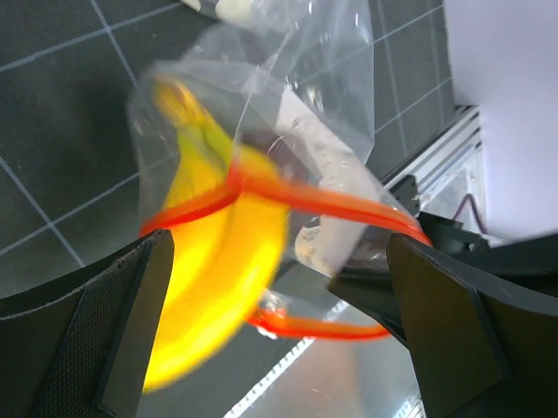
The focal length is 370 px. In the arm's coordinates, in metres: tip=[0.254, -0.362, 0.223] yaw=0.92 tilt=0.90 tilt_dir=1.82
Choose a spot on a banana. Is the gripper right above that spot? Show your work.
Banana: at (213, 250)
Spot straight below the gripper: (233, 219)
Error right in the picture ≈ -0.008 m
Error up in the picture ≈ -0.016 m
Picture right, in the arm's axes = (cos(yaw), sin(yaw)) = (cos(0.92), sin(0.92)) = (0.606, 0.796)
Picture up, in the arm's axes = (-sin(yaw), cos(yaw)) = (-0.796, 0.606)
Move = error right · picture right + error up · picture up = -0.008 · (0.606, 0.796) + (-0.016) · (-0.796, 0.606) = (0.008, -0.016) m
New position = tip + move = (0.254, -0.362) + (0.008, -0.016) = (0.262, -0.378) m
Length of the move = √(0.008² + (-0.016)²) = 0.018 m
Lined up (within 0.02 m)? 0.018 < 0.02, so yes
